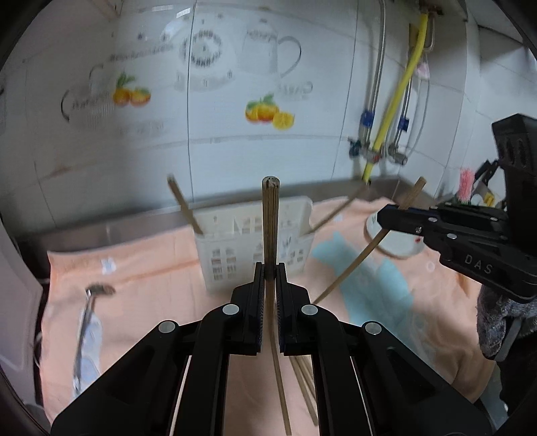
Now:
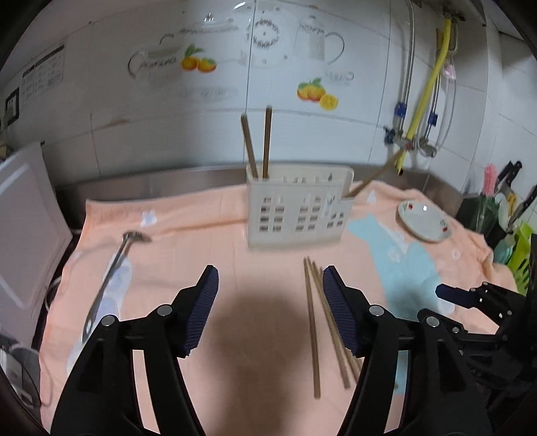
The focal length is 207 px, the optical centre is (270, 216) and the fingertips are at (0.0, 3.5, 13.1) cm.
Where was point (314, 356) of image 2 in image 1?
[281, 398]
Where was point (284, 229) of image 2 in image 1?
[239, 275]
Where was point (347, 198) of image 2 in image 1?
[306, 235]
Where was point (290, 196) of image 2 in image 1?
[240, 246]
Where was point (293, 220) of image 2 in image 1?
[247, 266]
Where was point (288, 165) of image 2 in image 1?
[238, 207]
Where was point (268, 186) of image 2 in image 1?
[214, 242]
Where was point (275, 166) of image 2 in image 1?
[223, 210]
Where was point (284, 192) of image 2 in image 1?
[233, 244]
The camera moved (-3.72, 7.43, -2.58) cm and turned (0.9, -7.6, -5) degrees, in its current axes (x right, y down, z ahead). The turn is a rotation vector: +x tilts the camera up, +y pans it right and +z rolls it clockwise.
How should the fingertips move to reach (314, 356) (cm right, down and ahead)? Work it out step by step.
Match in image 1: (281, 398)
Lens distortion: too large to triangulate
Estimated depth: about 21.8 cm
Right of the camera: about 5.7 cm
Down from the camera: about 18.1 cm
Offset = (right, down, depth) - fingertips = (5.7, 18.1, 21.8) - (0.0, 3.5, 13.1) = (5.7, 14.6, 8.7) cm
Between the fingers? no
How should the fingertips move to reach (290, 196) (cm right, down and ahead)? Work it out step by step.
Match in image 1: (240, 246)
Lens distortion: small
Without the rotation = (240, 246) rotated by (-0.9, 7.6, 5) degrees = (265, 247)
Shift in y = 247 - 196 = 51 px
Pixels from centre = 247 - 216 = 31 px
Depth = (focal length * move down - pixels from centre * move ahead) / shift = (207 * 7.43 - 31 * (-2.58)) / 51 = (1538.01 - (-79.98)) / 51 = 1617.99 / 51 = 31.7 cm
Right of the camera = (x - centre x) * depth / focal length = (290 - 270) * 31.7 / 207 = 3.1 cm
Down from the camera = (y - centre y) * depth / focal length = (196 - 216) * 31.7 / 207 = -3.1 cm
Offset = (right, down, depth) - fingertips = (3.1, -3.1, 31.7) - (0.0, 3.5, 13.1) = (3.1, -6.6, 18.6) cm
Between the fingers? no
